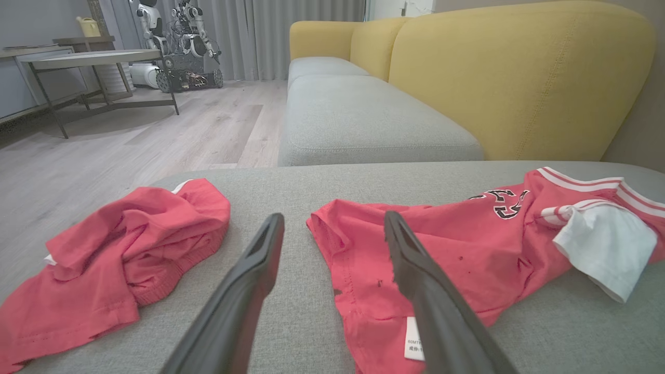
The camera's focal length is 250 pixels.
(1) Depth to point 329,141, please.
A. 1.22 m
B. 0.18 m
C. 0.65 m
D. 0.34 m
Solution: C
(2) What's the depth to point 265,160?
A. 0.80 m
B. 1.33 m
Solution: B
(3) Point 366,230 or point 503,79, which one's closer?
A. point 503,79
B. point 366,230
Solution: B
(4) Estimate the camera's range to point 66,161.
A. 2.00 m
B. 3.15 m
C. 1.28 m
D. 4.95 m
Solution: C
